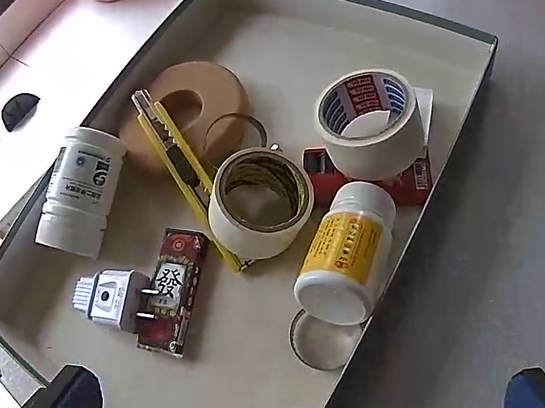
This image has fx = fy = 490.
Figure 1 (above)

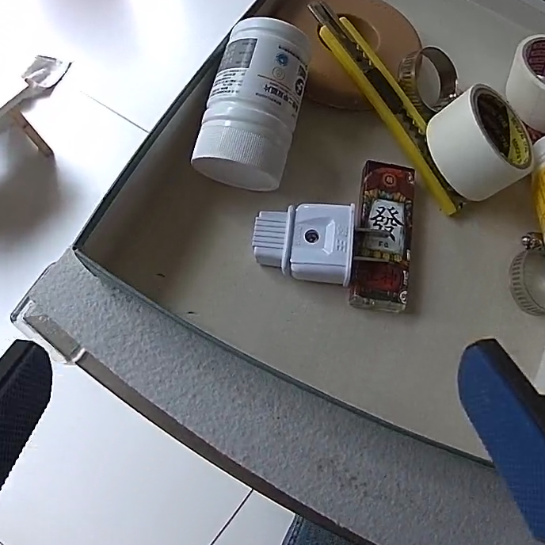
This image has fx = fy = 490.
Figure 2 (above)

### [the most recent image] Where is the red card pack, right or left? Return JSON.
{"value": "right"}

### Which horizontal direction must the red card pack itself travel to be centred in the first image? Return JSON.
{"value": "right"}

